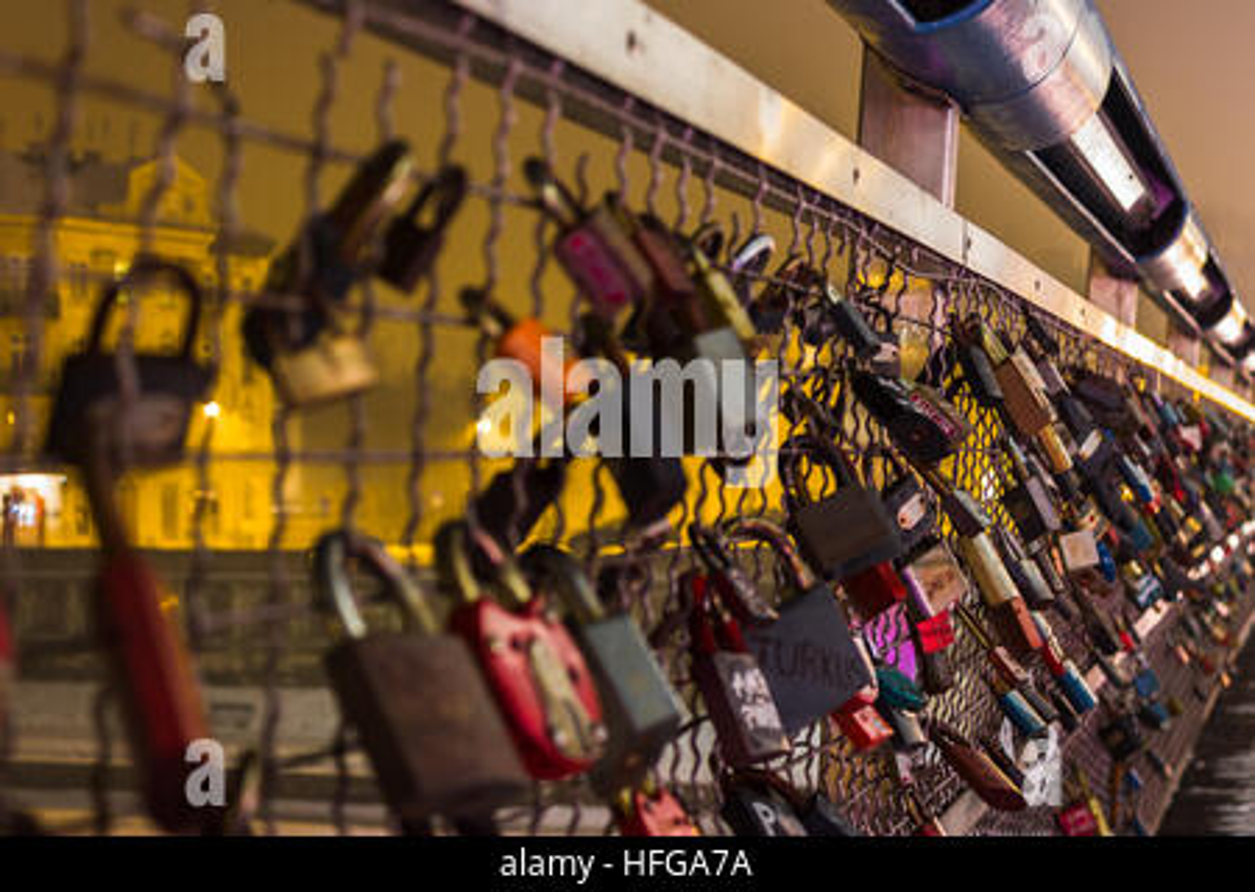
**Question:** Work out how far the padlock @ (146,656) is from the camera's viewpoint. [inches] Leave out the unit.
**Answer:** 15.4

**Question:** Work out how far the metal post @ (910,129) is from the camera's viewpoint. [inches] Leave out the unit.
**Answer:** 39.1

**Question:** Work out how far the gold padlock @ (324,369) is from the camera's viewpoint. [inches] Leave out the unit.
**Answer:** 17.6

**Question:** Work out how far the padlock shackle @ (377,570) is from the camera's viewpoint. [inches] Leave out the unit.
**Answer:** 18.8

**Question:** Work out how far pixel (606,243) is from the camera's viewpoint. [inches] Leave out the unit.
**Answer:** 20.9

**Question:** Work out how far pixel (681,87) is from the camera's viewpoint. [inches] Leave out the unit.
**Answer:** 24.0

